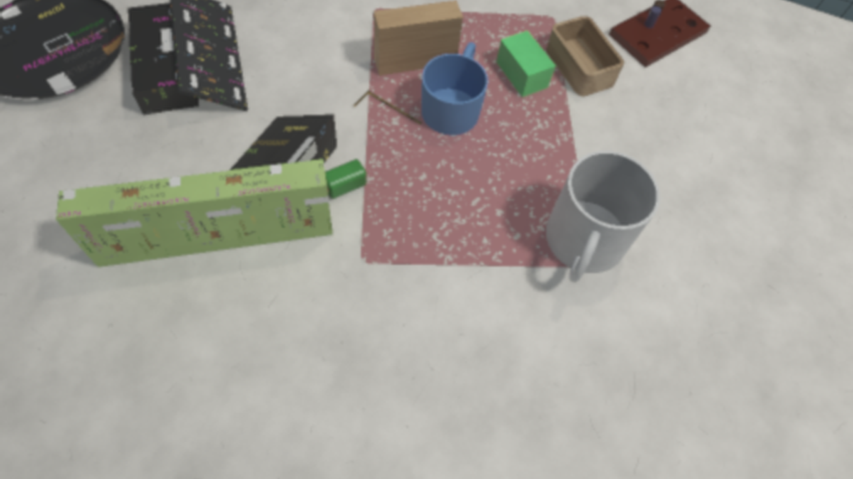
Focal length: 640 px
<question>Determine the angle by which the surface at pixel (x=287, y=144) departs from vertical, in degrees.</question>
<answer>Approximately 55°.</answer>
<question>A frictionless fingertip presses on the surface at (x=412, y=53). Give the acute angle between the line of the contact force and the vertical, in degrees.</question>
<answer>Approximately 90°.</answer>
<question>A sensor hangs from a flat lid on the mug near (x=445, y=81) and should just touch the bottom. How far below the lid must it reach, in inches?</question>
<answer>Approximately 2.2 inches.</answer>
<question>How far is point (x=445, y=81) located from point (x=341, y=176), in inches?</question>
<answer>Approximately 7.2 inches.</answer>
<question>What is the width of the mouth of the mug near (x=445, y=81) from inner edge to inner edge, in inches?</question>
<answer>Approximately 2.7 inches.</answer>
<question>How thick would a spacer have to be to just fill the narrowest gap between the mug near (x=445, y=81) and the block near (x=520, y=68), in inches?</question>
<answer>Approximately 1.3 inches.</answer>
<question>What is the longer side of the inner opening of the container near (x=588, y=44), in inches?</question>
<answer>Approximately 3.2 inches.</answer>
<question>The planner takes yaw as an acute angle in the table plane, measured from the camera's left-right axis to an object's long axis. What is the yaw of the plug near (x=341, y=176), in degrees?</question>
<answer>Approximately 30°.</answer>
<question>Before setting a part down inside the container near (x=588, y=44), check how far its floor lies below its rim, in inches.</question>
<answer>Approximately 1.3 inches.</answer>
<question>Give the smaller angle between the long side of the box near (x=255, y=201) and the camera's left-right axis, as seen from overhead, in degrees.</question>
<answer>Approximately 11°.</answer>
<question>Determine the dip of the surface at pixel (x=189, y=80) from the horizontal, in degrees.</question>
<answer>Approximately 37°.</answer>
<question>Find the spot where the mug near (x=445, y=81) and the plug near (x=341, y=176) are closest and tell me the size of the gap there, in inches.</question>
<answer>Approximately 3.9 inches.</answer>
